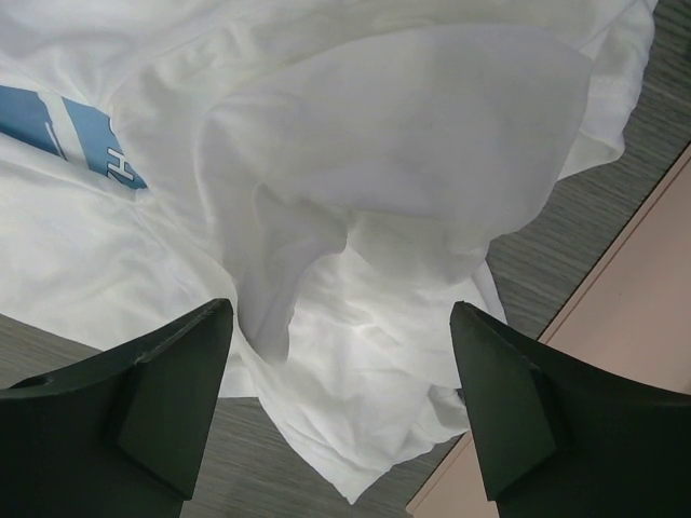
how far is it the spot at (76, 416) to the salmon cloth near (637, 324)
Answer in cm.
It's about 22.1 centimetres.
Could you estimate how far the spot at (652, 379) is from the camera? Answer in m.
That's 0.207 metres.
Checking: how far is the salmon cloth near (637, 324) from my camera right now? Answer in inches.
Around 7.7 inches.
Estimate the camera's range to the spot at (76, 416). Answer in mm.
The spot at (76, 416) sits about 65 millimetres away.
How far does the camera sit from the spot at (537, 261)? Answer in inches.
Estimated at 7.4 inches.
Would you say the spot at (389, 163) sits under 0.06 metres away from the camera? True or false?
False
